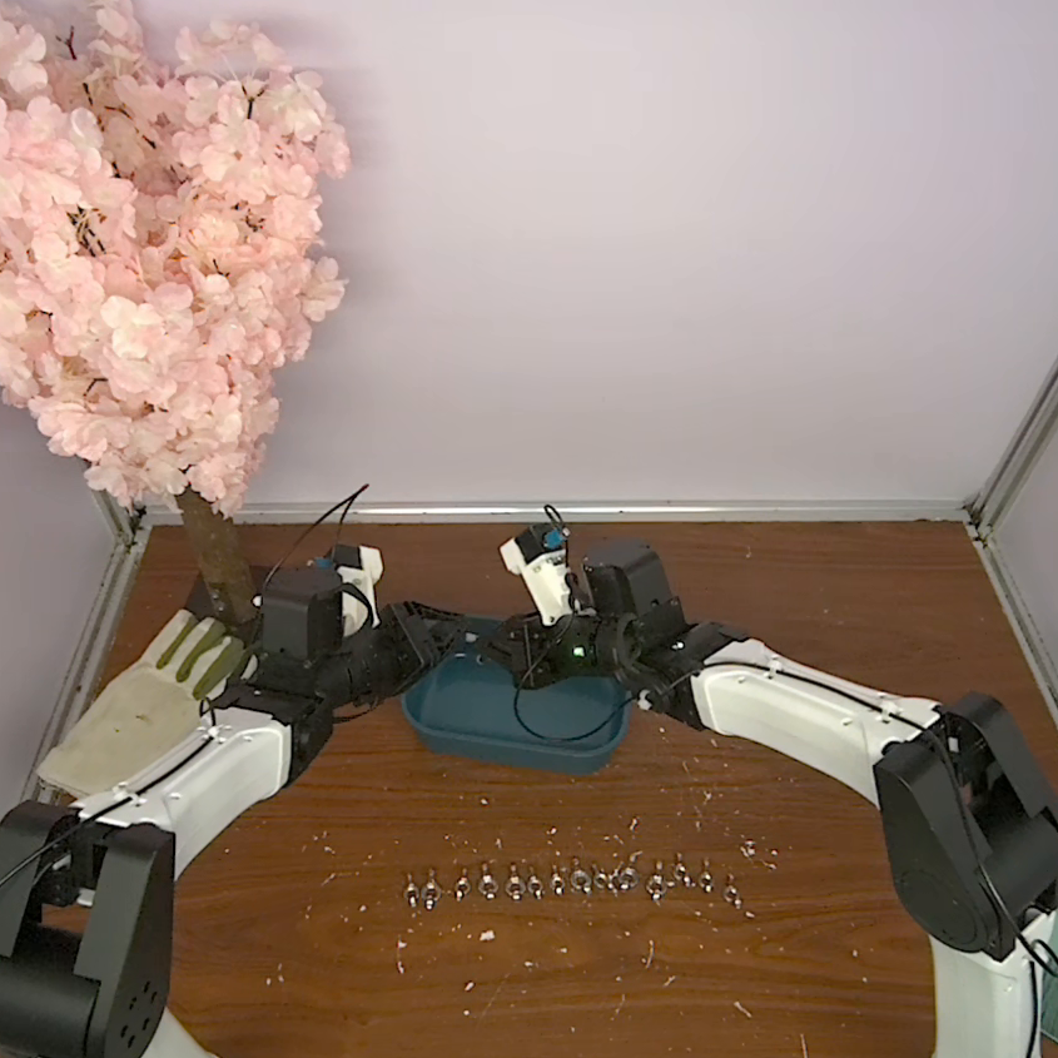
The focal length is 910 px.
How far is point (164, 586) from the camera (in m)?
1.163
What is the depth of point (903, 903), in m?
0.562
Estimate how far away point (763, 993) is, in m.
0.838
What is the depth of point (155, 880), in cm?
47.1
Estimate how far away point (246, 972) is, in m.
0.862
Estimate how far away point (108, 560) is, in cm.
125.8
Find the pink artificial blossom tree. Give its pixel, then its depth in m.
(139, 252), 0.730 m
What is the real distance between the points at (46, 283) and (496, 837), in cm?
64.1
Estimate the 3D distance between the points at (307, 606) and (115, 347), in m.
0.228
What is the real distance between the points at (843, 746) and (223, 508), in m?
0.616
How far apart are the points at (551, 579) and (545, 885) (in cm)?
30.9
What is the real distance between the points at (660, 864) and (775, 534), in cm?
51.7
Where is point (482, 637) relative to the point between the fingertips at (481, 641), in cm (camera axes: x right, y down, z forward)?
0.1, -0.4, -1.0
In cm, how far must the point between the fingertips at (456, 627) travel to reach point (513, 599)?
8.1
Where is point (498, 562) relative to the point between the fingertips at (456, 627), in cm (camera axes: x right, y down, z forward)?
4.2, -6.3, -4.2
